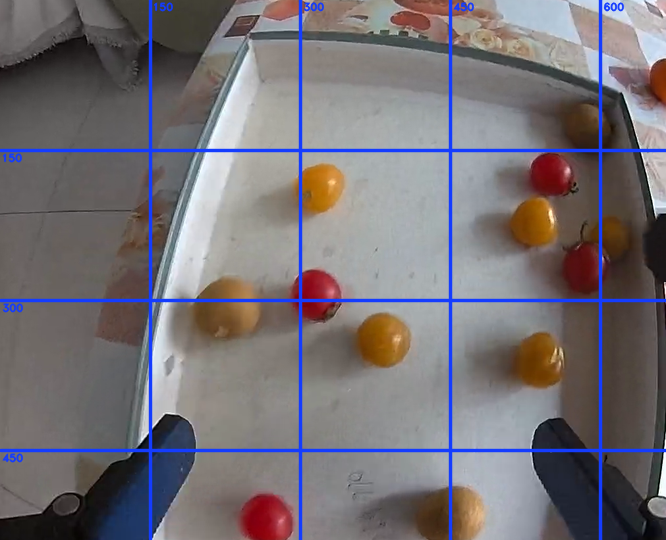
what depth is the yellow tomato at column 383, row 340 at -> 14.8 centimeters
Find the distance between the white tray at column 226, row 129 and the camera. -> 18.9 centimeters
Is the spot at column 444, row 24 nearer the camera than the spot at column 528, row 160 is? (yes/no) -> No
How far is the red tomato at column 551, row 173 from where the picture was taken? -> 17.1 centimeters
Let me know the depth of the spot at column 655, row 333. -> 13.1 centimeters
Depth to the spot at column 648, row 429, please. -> 12.1 centimeters
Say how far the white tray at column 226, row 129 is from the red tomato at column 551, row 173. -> 15.8 centimeters
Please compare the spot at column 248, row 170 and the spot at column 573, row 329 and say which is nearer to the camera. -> The spot at column 573, row 329
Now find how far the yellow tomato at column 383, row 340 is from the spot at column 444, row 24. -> 21.7 centimeters
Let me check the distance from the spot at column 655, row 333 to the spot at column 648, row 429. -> 4.2 centimeters
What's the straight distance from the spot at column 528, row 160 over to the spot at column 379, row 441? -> 15.7 centimeters
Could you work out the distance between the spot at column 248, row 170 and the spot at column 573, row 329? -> 17.4 centimeters
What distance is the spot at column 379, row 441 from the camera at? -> 15.1 centimeters
